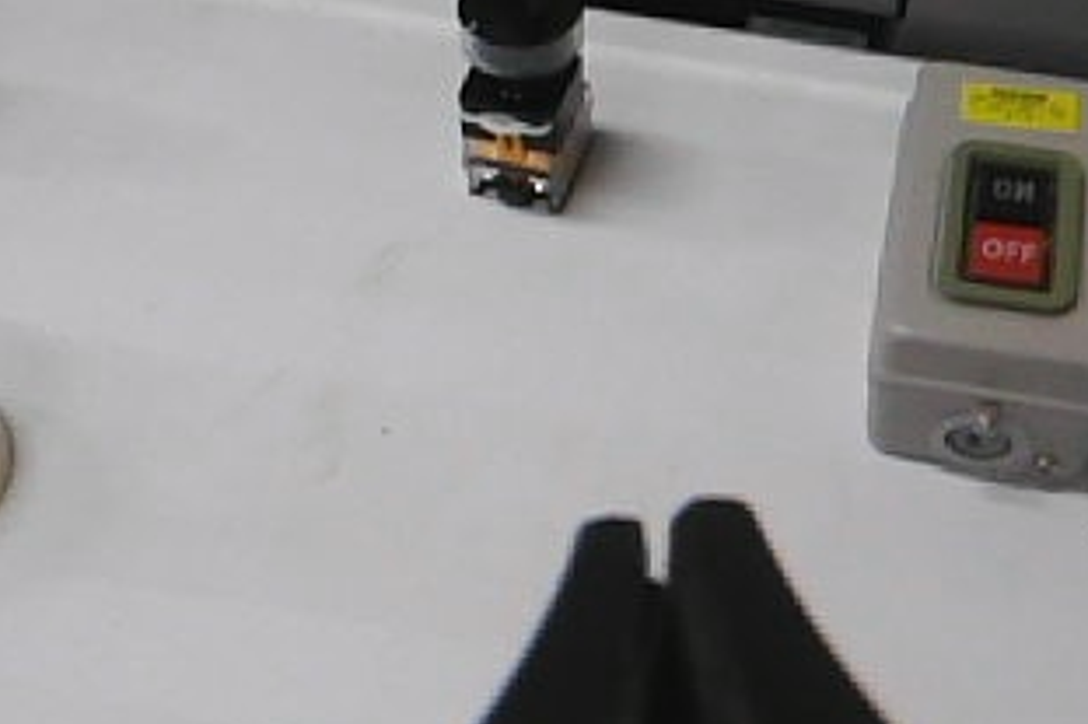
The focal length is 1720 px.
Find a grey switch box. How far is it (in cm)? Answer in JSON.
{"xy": [998, 320], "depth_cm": 40.7}
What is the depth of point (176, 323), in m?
0.466
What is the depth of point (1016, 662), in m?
0.399
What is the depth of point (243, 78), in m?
0.534
